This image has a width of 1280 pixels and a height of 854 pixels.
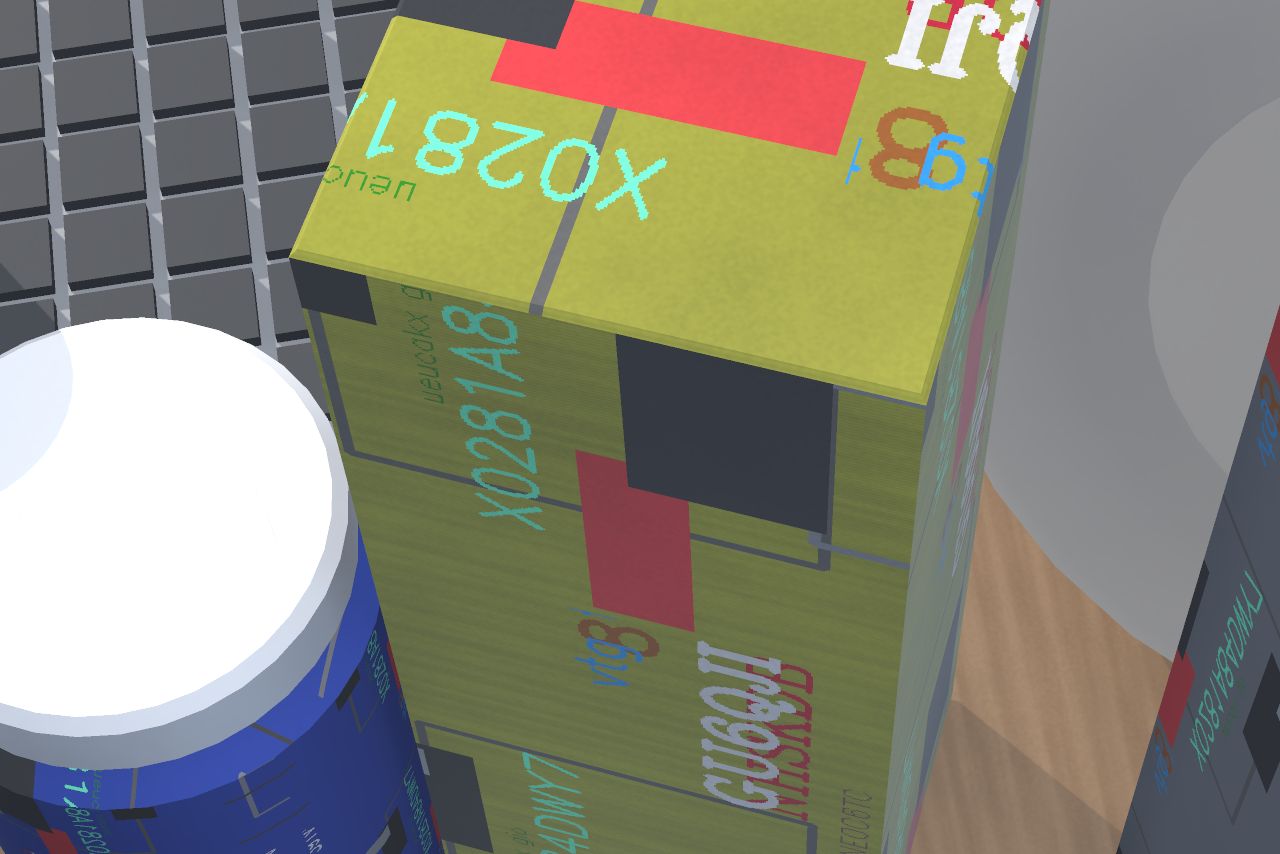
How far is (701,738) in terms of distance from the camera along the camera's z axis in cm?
37.7

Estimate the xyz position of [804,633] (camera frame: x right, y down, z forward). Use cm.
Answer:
(2.0, 2.5, 34.0)

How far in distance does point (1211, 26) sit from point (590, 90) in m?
0.278

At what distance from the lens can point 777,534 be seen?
32.0 cm

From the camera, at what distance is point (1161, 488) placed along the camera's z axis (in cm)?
50.3

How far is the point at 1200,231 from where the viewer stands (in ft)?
1.764

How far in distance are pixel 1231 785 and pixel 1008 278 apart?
81 mm

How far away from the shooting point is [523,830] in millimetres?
427

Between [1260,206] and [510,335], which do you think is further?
[1260,206]

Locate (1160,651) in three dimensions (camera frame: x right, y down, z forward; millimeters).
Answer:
(89, 39, 473)

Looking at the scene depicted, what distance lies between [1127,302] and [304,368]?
15.7 cm

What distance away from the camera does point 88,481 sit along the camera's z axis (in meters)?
0.382

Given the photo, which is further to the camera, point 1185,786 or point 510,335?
point 1185,786

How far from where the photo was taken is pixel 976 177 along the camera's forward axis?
0.299 m

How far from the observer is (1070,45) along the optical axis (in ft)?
1.790

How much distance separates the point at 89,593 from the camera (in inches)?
14.68

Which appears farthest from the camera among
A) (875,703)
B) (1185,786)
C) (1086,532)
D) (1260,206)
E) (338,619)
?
(1260,206)

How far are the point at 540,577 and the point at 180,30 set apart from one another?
244 millimetres

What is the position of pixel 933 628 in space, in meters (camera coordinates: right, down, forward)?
(0.042, 0.029, 0.391)

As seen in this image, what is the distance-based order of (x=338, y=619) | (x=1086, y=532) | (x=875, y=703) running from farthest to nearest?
(x=1086, y=532) > (x=338, y=619) > (x=875, y=703)

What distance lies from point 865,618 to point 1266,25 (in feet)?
0.876

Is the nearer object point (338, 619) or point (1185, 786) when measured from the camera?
point (338, 619)

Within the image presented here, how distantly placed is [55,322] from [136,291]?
1.6 cm
